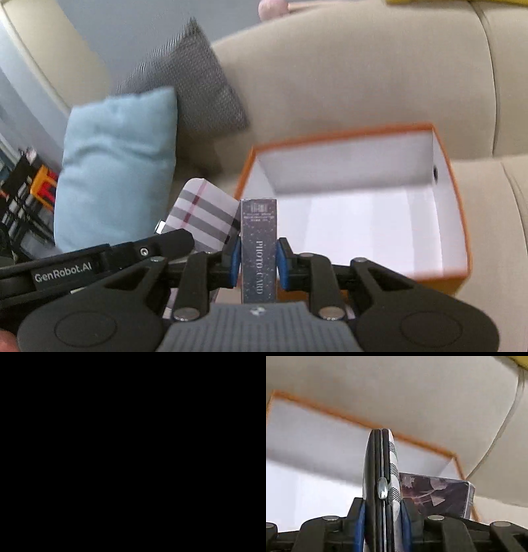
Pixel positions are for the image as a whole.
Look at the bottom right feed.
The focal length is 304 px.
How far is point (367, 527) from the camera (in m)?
0.12
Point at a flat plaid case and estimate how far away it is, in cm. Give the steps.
Pixel: (385, 507)
Opposite edges: (365, 508), (400, 508)
Span in the image = 400 − 365 = 35 px
Real span ≈ 1.5 cm
Distance = focal length × real span / span in the image = 304 × 1.5 / 35 = 13.0 cm
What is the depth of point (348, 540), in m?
0.10
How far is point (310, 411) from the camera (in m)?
0.35
